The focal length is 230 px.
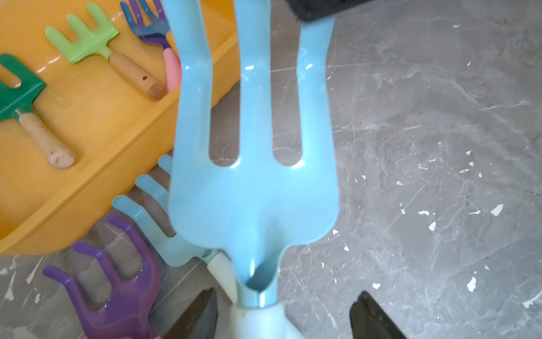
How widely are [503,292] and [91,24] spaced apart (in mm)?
553

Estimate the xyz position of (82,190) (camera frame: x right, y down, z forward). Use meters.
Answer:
(-0.149, 0.016, 0.188)

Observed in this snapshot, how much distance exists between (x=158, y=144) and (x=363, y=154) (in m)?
0.21

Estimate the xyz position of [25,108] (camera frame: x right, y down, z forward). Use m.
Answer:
(-0.285, -0.066, 0.280)

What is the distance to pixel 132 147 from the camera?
0.20 metres

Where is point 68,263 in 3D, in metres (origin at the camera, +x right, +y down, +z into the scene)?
(-0.191, 0.083, 0.225)

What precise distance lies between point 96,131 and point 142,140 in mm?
113

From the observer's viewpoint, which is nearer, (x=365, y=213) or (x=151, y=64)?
(x=365, y=213)

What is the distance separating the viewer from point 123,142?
0.20 metres

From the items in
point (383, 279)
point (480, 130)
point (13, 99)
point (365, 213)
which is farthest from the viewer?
point (13, 99)

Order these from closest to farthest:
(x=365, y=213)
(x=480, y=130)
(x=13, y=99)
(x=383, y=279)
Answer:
(x=383, y=279) → (x=365, y=213) → (x=480, y=130) → (x=13, y=99)

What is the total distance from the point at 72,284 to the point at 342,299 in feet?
0.80

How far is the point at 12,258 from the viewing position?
0.23 metres

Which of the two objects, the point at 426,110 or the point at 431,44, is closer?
the point at 426,110

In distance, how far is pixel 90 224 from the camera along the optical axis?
0.737 ft

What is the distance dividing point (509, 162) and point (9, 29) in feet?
1.89

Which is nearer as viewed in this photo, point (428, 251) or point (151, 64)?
point (428, 251)

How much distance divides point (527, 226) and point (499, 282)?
0.07 metres

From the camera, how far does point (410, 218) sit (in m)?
0.23

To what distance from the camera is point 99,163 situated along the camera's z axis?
18.9 centimetres

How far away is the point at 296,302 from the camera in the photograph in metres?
0.20

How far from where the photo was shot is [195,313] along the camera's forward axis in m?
0.08

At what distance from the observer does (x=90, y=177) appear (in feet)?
0.61
